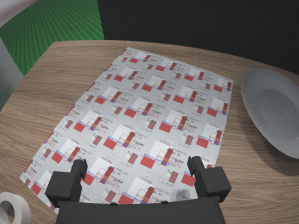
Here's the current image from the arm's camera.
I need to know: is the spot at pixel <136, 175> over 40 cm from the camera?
No.
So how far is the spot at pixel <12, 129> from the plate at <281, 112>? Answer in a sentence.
The real-world distance between the spot at pixel <12, 129> and the plate at <281, 112> is approximately 44.3 cm.
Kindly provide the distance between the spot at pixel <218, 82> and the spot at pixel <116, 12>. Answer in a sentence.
As the crow flies, the spot at pixel <218, 82> to the spot at pixel <116, 12> is 51.7 cm.
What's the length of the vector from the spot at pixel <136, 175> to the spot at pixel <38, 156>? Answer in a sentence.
The vector from the spot at pixel <136, 175> to the spot at pixel <38, 156> has a length of 13.2 cm.
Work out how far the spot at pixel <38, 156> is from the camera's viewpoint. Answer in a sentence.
The distance from the camera to the spot at pixel <38, 156> is 18.0 cm.
